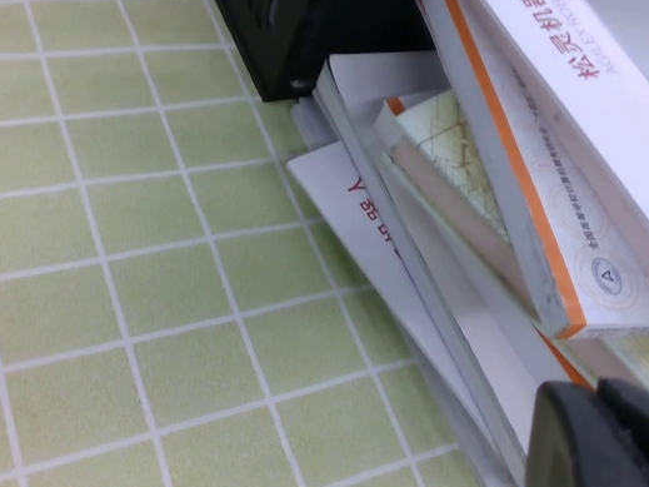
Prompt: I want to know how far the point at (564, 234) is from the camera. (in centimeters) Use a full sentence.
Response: Measured from the camera, the point at (564, 234) is 27.7 cm away.

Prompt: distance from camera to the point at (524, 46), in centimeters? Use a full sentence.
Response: Relative to the camera, the point at (524, 46) sits at a depth of 30.7 cm.

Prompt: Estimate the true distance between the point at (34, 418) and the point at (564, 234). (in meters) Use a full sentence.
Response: The segment joining the point at (34, 418) and the point at (564, 234) has a length of 0.205 m.

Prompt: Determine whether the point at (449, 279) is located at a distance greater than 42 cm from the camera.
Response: Nope.

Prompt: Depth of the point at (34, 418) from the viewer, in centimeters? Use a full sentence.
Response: In camera coordinates, the point at (34, 418) has a depth of 28.1 cm.

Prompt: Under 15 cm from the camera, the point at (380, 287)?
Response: Nope.

